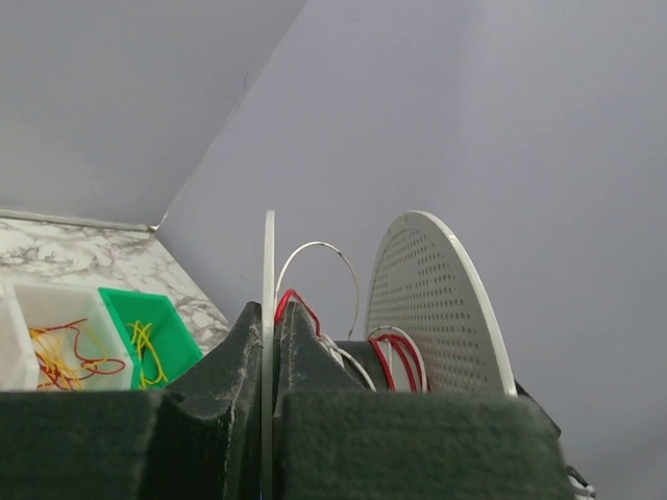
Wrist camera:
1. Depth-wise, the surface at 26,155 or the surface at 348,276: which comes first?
the surface at 26,155
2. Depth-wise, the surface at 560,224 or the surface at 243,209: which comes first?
the surface at 560,224
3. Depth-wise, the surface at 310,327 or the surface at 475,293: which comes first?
the surface at 310,327
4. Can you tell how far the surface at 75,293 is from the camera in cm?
56.3 centimeters
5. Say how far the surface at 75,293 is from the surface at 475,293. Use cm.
56.6 centimeters
